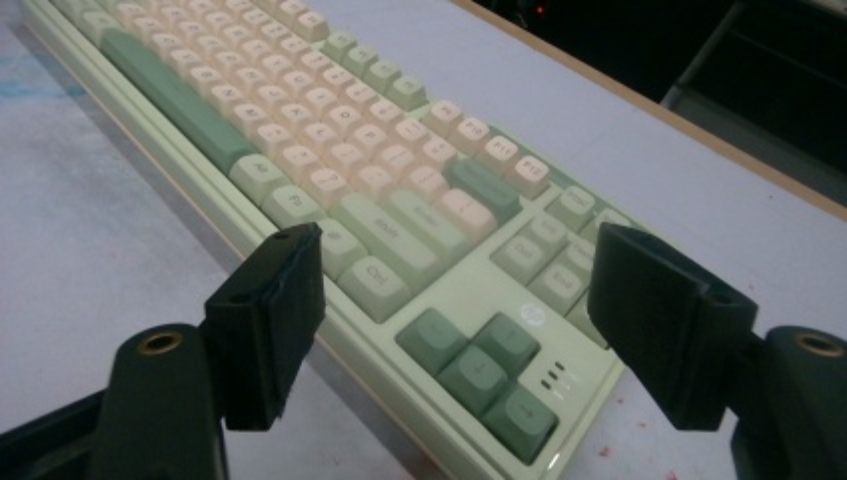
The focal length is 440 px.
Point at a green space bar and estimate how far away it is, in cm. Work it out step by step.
Location: (198, 121)
Edges: (161, 111), (187, 86)
Span in the image = sqrt((187 - 161)^2 + (111 - 86)^2) = 36 px
True span: about 1.7 cm
Depth = focal length * true span / span in the image = 440 * 1.7 / 36 = 20.8 cm
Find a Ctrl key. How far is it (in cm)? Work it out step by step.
Location: (372, 285)
Edges: (353, 266), (396, 308)
Span in the image = sqrt((396 - 353)^2 + (308 - 266)^2) = 60 px
True span: about 2.2 cm
Depth = focal length * true span / span in the image = 440 * 2.2 / 60 = 16.1 cm
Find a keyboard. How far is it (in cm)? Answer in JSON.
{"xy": [294, 133], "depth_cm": 20.7}
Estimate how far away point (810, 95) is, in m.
1.26
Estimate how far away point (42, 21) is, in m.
0.23
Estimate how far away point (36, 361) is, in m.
0.14
